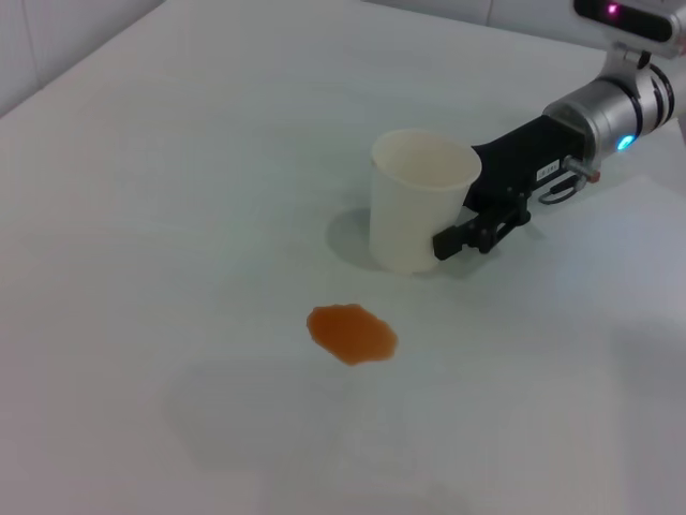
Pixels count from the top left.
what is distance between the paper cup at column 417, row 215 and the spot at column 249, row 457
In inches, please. roughly 7.1 in
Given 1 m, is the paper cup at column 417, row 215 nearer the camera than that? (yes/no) yes
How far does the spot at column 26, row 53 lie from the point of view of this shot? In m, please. roughly 0.569 m
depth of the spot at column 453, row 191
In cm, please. roughly 39.7 cm
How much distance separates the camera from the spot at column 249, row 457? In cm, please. roughly 33.4 cm
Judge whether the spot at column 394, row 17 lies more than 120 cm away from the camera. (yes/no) no
